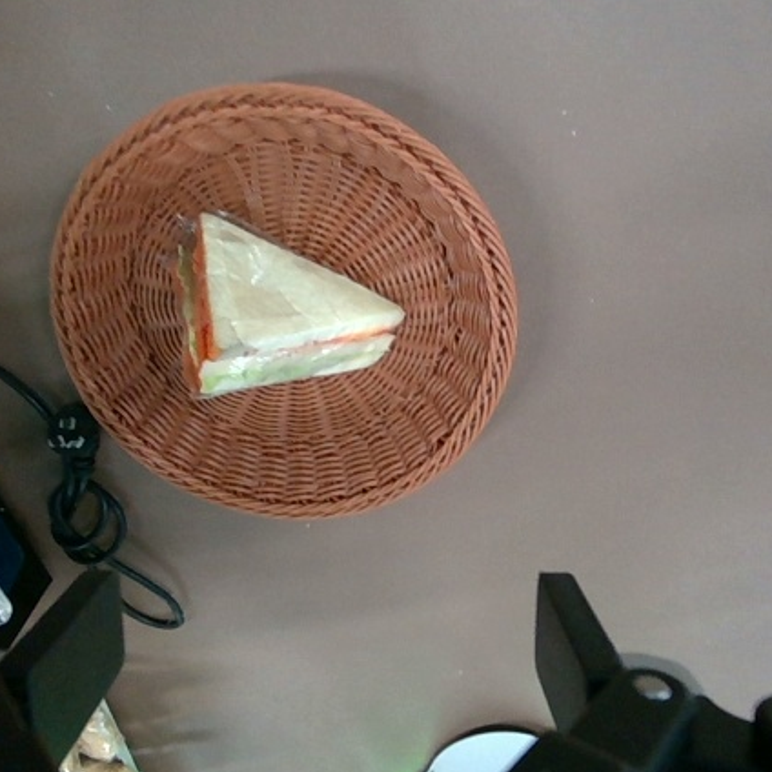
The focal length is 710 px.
Image question: is the reddish-brown wicker basket at (306, 164) up or down from the sandwich?
up
For the sandwich to end up horizontally centred in the image, which way sideways does it need to move?
right
Which side of the reddish-brown wicker basket at (306, 164) are the gripper jaws on in the image, right or left?
right
Assess: does a 20 cm forward motion of the gripper leave the fingertips short of the reddish-brown wicker basket at (306, 164)? True or false?
True
